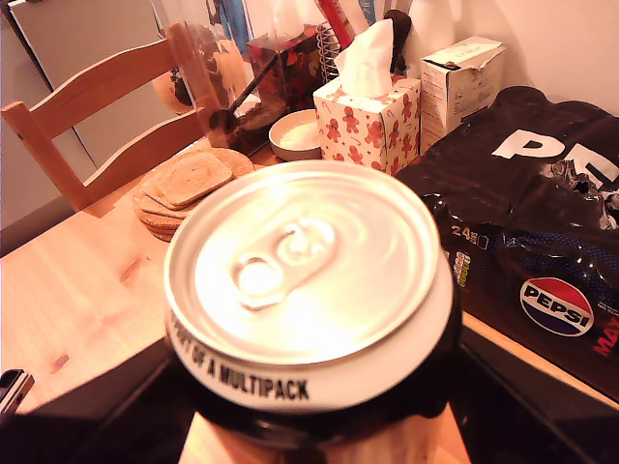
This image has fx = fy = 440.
How far away from the viewer does the spot at pixel (223, 97) sit?
Answer:
0.750 m
Which one is more distant from the lens: the spot at pixel (219, 212) or the spot at pixel (293, 123)?
Answer:
The spot at pixel (293, 123)
Say the depth of the spot at pixel (303, 18).
Answer:
0.779 m
Guess how far the spot at pixel (544, 430) is from the lens.
Answer:
0.079 m
Find the depth of the spot at pixel (394, 21).
Answer:
0.564 m
Find the depth of the spot at pixel (113, 191).
Answer:
0.728 m
What's the distance between the spot at pixel (219, 212) and the spot at pixel (394, 21)?
Answer:
0.554 m
How much is the distance from the spot at pixel (293, 123) to the spot at pixel (544, 430)?
Answer:
0.720 m
